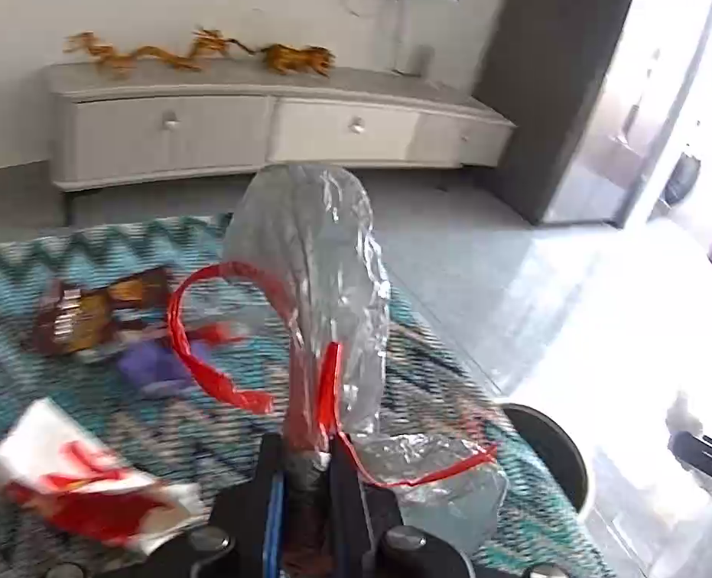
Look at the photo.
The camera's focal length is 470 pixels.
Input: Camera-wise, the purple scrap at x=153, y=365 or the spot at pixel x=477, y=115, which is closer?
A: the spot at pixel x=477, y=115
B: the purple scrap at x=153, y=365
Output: B
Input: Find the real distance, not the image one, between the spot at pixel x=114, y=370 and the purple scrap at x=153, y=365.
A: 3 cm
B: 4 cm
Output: B
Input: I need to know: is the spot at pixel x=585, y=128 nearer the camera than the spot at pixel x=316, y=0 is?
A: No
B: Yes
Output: A
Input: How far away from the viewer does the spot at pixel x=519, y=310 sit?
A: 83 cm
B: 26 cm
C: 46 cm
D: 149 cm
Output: D
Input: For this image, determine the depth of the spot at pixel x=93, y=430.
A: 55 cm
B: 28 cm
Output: B
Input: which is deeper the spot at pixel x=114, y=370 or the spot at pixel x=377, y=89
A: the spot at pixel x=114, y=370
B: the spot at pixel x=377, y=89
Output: B
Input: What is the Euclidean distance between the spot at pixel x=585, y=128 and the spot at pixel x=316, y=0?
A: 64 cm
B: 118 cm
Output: B
